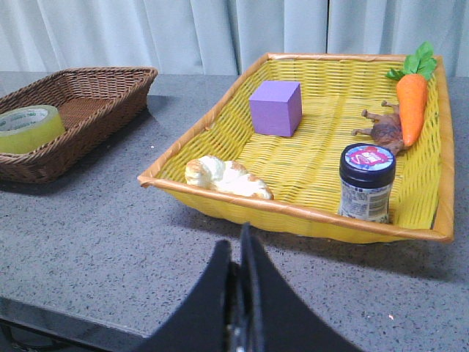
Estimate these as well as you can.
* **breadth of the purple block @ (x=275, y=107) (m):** 0.080
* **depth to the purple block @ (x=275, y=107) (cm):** 50.9
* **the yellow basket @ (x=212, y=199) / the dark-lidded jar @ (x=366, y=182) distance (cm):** 14.1
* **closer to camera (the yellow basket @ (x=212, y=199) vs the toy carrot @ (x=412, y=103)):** yellow basket
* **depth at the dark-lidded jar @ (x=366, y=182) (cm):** 31.9
